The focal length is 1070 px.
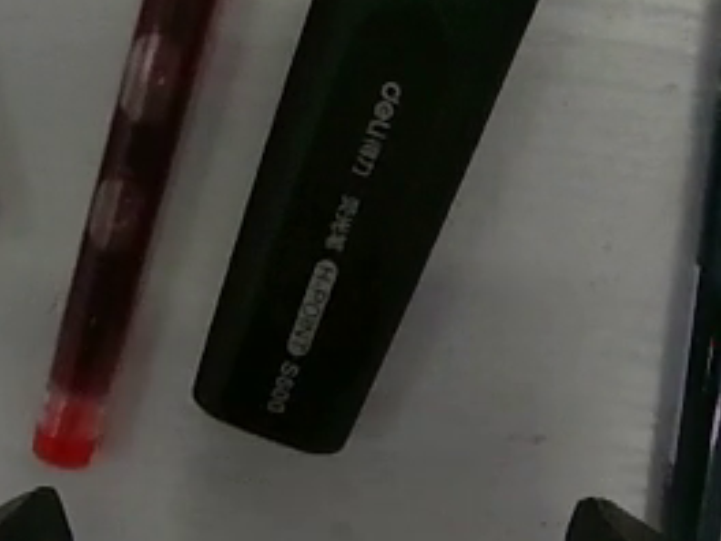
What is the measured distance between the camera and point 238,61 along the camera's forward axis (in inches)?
6.04

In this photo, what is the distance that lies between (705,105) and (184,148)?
73 millimetres

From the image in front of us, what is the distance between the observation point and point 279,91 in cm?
15.4

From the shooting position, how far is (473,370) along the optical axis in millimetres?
160

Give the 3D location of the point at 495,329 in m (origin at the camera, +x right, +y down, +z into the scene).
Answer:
(0.020, 0.009, 0.159)

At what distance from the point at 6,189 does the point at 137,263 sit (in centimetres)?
2.3

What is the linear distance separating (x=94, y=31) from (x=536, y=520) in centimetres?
9.7

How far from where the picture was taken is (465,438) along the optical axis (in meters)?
0.162

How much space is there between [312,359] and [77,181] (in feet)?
0.142

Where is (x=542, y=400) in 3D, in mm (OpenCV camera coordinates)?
(27, 20, 160)

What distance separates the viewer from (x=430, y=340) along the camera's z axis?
0.523 feet

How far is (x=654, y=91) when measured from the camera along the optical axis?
15.1 centimetres

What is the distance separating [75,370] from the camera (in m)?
0.156

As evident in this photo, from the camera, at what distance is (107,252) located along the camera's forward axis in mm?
152

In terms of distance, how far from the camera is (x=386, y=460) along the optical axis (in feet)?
0.535

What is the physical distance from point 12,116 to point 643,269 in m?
0.093

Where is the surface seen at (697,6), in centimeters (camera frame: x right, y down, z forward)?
(4.5, -3.5, 14.9)
